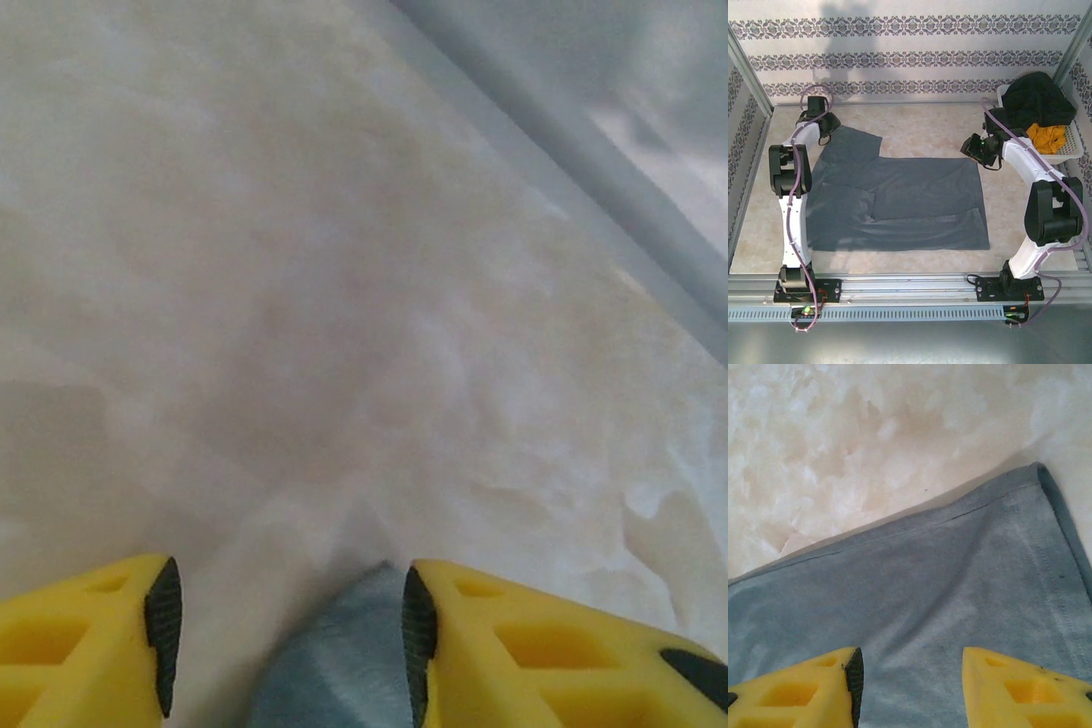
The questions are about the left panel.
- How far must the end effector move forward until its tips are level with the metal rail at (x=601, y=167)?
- 9.6 centimetres
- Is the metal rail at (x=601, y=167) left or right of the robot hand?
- Right
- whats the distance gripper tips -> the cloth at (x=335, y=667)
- 2.4 centimetres
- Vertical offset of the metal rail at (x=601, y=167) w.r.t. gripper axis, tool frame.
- Up: 5.1 centimetres
